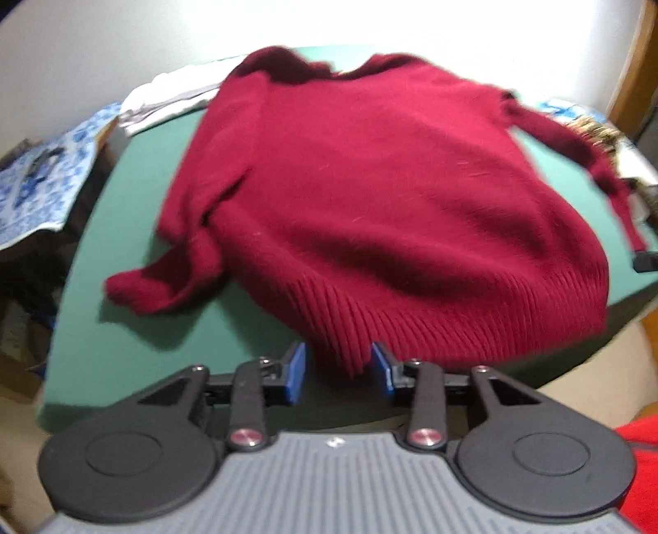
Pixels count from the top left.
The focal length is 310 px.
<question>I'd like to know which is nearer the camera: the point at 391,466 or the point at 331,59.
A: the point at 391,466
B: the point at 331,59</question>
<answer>A: the point at 391,466</answer>
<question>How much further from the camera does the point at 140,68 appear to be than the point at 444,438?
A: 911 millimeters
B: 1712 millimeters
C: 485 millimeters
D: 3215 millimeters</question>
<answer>C: 485 millimeters</answer>
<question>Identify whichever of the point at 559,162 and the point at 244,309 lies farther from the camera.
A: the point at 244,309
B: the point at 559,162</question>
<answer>B: the point at 559,162</answer>
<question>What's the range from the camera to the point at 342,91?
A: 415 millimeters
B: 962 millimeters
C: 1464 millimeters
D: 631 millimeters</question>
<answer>A: 415 millimeters</answer>
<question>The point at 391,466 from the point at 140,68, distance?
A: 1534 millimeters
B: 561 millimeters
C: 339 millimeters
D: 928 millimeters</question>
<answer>D: 928 millimeters</answer>
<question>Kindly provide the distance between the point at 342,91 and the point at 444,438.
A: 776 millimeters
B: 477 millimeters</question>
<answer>B: 477 millimeters</answer>
